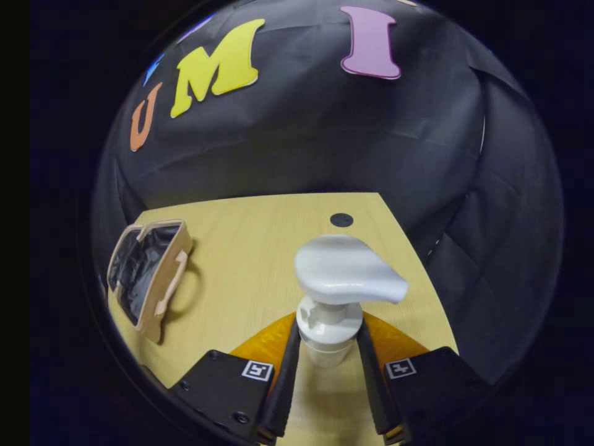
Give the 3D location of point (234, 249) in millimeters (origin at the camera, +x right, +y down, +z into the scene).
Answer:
(-144, 67, 418)

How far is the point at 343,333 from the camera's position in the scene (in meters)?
0.094

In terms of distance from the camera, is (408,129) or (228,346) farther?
(408,129)

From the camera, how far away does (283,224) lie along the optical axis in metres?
0.482

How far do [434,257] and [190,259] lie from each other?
980 millimetres

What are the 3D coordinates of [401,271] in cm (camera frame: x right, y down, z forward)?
(19.5, 10.5, 31.7)

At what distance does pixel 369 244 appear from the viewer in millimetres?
388

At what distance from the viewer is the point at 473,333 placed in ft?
1.479

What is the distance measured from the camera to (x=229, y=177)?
588 mm

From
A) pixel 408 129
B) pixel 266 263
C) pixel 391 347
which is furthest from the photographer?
pixel 408 129

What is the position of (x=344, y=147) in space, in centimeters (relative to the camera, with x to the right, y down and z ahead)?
(12.8, -24.5, 49.5)

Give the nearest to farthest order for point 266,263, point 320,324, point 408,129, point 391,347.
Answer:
point 391,347, point 320,324, point 266,263, point 408,129

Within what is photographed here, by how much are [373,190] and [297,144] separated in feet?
0.961

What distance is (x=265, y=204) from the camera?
0.571 m

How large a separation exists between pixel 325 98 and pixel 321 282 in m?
0.520

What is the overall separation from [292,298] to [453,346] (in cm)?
29.2

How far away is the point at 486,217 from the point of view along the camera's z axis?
454mm

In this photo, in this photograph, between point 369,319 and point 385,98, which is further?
point 385,98

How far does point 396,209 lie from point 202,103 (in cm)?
76.8

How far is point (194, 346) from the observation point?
0.733ft

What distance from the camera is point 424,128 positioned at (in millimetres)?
420

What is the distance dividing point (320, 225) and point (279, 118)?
0.348 m
